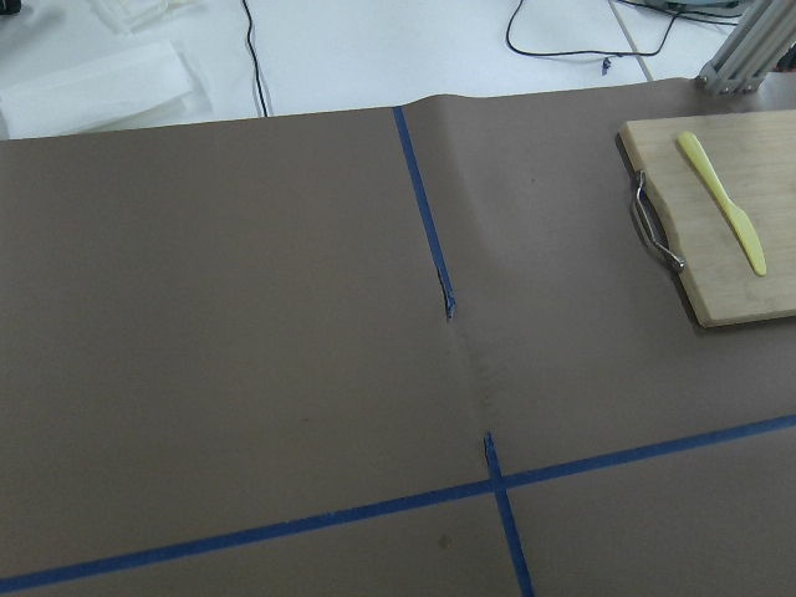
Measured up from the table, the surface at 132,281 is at 0 centimeters.
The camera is 47 centimeters above the table.
